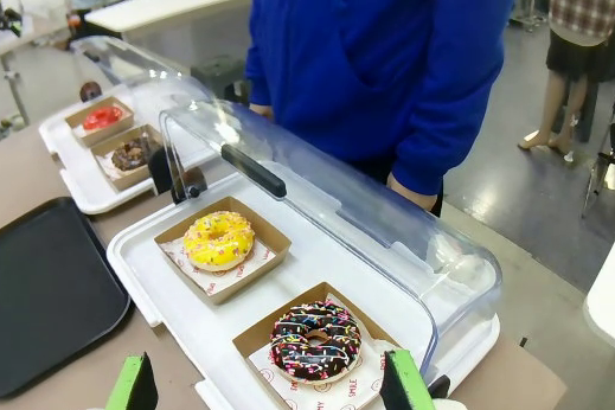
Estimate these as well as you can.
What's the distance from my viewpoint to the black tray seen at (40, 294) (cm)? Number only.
54.0

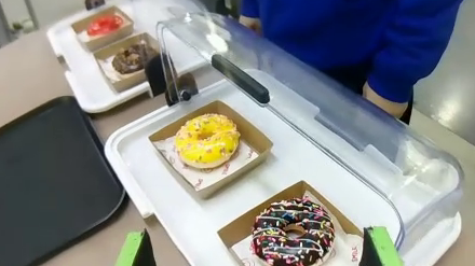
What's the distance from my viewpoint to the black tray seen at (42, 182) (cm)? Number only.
53.5

